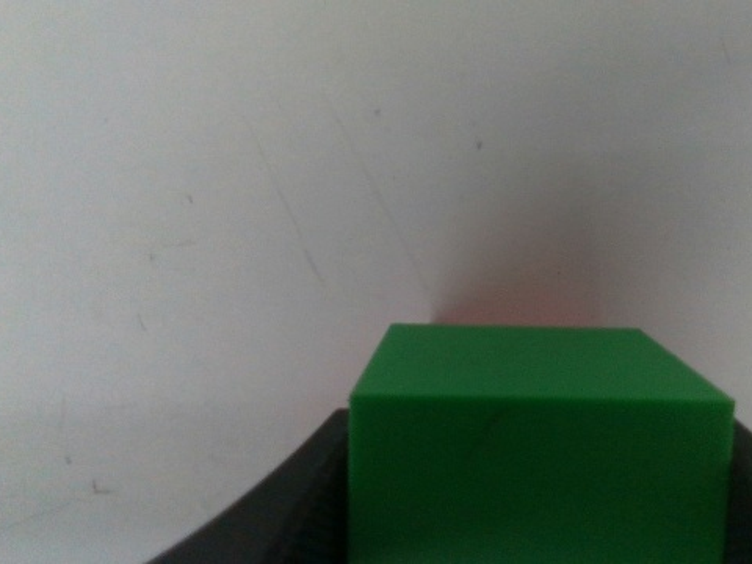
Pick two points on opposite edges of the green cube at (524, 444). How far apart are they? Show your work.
Real size ~ 5.2 cm
Edges: (350, 444), (730, 444)
Size in pixels = 730 - 350 = 380 px
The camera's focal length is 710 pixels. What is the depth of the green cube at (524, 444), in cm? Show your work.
Depth = focal length * real size / size in pixels = 710 * 5.2 / 380 = 9.7 cm
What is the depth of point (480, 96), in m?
0.20
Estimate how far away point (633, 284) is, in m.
0.20
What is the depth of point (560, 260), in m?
0.20
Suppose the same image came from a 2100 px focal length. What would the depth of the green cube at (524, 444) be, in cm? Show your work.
Depth = focal length * real size / size in pixels = 2100 * 5.2 / 380 = 28.7 cm
